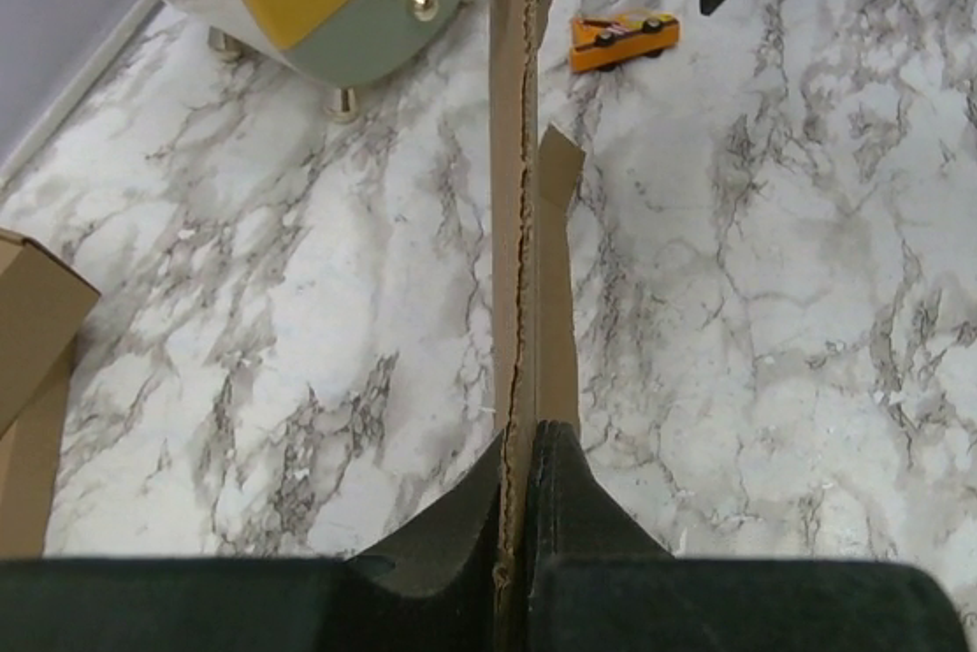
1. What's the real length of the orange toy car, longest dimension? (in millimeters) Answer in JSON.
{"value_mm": 84}
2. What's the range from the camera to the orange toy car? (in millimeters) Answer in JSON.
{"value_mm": 516}
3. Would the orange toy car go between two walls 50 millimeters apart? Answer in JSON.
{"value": true}
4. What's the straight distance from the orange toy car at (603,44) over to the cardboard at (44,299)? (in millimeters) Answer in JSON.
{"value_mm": 402}
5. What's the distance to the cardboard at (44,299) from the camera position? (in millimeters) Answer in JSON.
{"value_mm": 383}
